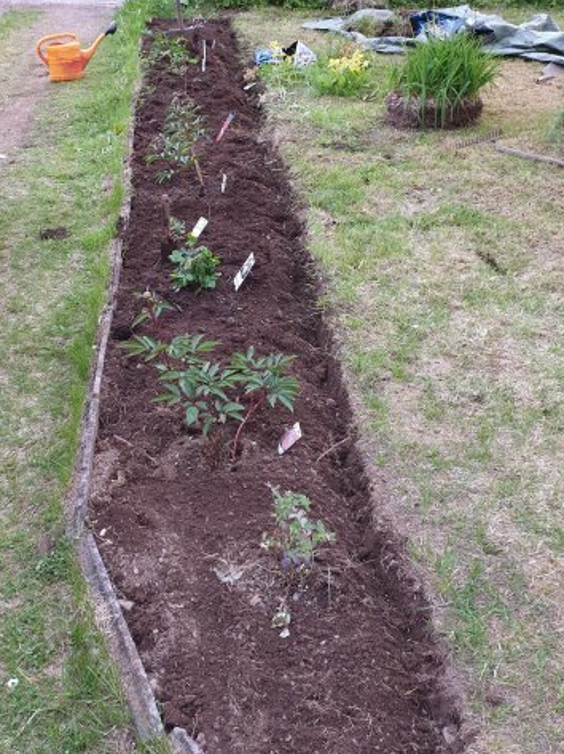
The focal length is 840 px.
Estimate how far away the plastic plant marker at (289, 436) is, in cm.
287.5
